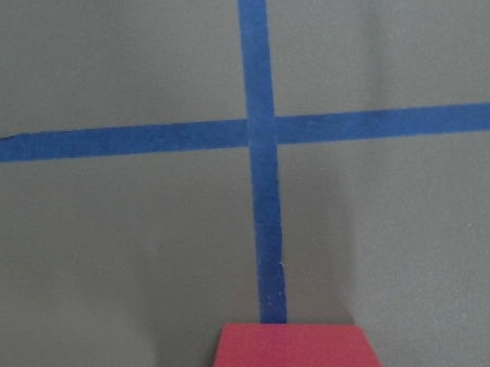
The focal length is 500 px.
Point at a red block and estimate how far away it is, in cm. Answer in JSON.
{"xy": [302, 361], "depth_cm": 15.6}
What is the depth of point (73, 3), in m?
0.18
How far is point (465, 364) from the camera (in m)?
0.19
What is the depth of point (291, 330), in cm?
17.8
